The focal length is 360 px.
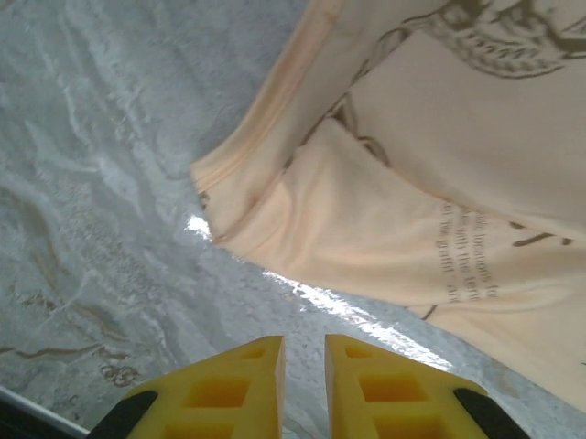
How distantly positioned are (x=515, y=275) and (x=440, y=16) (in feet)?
0.361

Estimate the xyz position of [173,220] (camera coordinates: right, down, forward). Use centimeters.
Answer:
(-5.8, 0.0, 16.9)

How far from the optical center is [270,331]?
7.20 inches

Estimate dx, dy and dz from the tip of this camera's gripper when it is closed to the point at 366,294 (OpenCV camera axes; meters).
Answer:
(0.030, -0.002, 0.069)

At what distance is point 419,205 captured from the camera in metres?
0.153

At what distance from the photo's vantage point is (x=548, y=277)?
152mm

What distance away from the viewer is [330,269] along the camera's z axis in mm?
162

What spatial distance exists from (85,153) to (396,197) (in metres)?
0.141

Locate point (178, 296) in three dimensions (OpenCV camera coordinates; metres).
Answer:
(-0.061, 0.039, 0.182)

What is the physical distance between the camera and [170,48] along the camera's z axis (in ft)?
0.479

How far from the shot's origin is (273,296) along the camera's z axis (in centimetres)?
17.7

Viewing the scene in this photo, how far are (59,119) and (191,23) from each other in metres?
0.075

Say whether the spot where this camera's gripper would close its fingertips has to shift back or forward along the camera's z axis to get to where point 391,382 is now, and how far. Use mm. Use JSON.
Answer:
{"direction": "back", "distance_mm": 22}

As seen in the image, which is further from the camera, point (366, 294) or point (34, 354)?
point (34, 354)

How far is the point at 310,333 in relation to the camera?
0.181 meters

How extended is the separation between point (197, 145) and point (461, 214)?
0.118 m

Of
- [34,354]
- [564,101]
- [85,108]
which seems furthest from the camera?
[34,354]

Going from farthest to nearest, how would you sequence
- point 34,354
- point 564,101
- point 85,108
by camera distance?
point 34,354 > point 85,108 > point 564,101

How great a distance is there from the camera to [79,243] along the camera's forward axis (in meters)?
0.178

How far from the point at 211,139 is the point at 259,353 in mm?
104

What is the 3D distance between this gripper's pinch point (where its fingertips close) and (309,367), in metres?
0.104

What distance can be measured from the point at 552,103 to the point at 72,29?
19.4 centimetres

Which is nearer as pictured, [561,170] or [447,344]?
[561,170]

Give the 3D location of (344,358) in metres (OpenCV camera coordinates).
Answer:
(0.010, 0.029, 0.076)

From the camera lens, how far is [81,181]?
0.549 feet

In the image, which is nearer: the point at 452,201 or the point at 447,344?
the point at 452,201

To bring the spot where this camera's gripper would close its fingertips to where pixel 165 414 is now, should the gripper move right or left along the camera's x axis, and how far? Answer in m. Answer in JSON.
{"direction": "left", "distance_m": 0.023}
